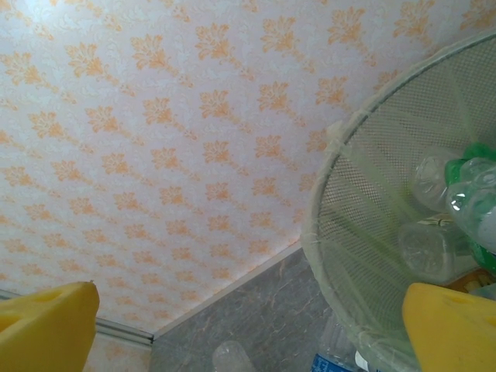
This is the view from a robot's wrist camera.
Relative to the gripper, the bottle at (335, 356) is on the right.
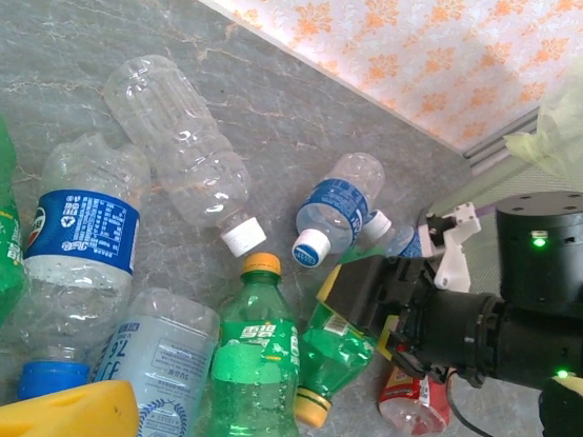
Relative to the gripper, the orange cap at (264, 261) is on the left.
